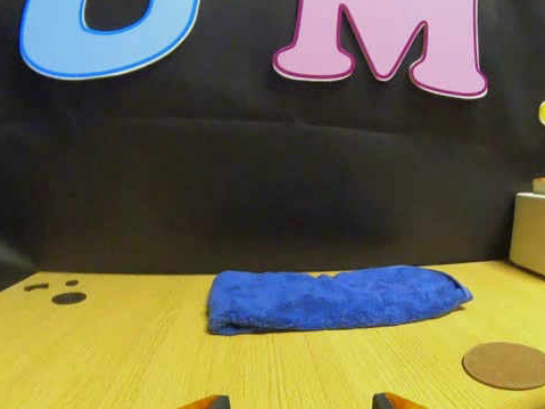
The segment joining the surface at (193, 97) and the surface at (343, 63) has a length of 23 centimetres.
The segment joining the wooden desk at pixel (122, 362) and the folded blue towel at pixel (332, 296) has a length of 26 centimetres.
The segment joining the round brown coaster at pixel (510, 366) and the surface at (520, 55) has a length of 60 centimetres.
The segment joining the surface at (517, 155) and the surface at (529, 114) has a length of 10 centimetres.
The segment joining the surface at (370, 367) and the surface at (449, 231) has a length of 41 centimetres.
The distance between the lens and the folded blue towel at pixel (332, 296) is 43 centimetres.
